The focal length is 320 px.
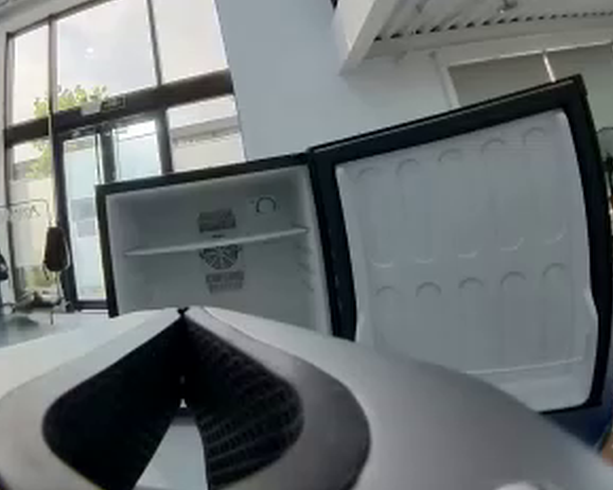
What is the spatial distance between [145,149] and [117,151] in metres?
0.39

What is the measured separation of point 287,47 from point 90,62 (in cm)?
269.5

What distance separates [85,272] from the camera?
10.986 feet

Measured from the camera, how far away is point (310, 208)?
0.58 m

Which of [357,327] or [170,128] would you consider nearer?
[357,327]

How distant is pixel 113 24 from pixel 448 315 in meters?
4.75

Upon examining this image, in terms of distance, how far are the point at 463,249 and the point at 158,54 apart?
4.08 metres

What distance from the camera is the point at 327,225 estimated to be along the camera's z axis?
533 mm

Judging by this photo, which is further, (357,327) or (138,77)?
(138,77)

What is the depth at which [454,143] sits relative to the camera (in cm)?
45.1

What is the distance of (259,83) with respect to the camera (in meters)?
3.11

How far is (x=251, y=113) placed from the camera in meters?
3.16

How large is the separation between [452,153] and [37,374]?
1.651ft

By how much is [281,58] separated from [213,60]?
880 millimetres

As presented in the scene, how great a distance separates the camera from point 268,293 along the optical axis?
2.608 feet

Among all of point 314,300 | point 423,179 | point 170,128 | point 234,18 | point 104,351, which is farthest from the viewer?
point 170,128

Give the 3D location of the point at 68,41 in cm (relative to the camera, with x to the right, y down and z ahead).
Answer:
(-318.1, -278.8, 299.3)

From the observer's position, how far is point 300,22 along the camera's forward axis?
3.04m

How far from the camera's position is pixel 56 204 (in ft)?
10.77

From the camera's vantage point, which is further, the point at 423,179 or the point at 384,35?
the point at 384,35

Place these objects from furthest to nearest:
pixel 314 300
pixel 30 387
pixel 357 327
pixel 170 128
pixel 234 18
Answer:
pixel 170 128, pixel 234 18, pixel 314 300, pixel 357 327, pixel 30 387

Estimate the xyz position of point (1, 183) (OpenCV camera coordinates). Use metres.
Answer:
(-4.107, -0.615, 3.030)

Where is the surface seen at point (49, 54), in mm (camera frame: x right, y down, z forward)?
(-3492, -2610, 2952)
